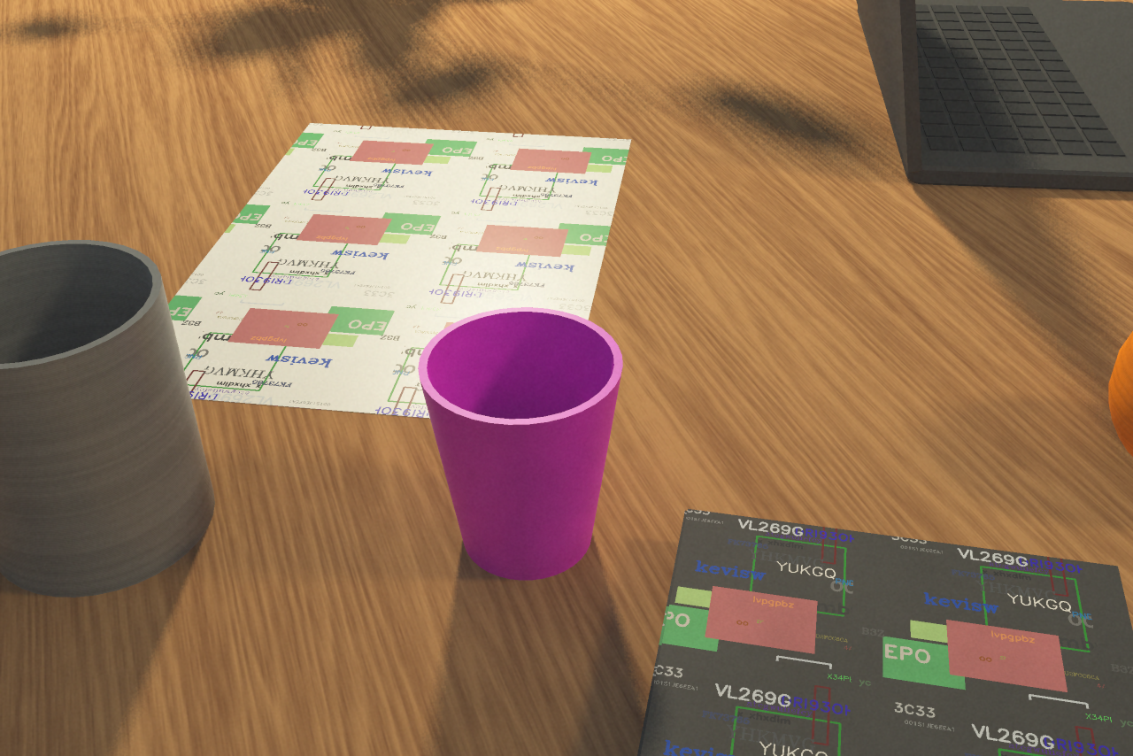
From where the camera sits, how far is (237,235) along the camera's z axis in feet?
2.12

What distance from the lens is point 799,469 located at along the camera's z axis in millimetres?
483

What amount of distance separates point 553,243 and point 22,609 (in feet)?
1.06

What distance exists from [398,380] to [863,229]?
275 millimetres

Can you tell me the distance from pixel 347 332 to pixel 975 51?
0.51 metres

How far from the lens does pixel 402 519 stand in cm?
46.1

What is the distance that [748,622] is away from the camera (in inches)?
15.46

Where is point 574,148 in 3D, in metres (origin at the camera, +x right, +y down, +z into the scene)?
(0.005, -0.143, 0.735)

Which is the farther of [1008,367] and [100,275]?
[1008,367]

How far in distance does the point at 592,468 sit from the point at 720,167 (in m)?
0.35

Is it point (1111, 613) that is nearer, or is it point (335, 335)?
point (1111, 613)

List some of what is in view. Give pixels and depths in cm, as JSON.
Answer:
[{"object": "cup", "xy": [523, 463], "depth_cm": 39.1}]

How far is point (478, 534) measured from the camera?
0.42m

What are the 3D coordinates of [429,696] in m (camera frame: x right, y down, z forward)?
(-0.045, 0.105, 0.391)

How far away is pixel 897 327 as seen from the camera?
22.33 inches

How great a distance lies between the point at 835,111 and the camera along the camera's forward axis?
0.78 meters

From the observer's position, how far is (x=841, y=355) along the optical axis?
0.55m

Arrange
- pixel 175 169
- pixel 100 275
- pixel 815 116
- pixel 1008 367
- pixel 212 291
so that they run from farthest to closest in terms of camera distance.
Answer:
pixel 815 116
pixel 175 169
pixel 212 291
pixel 1008 367
pixel 100 275
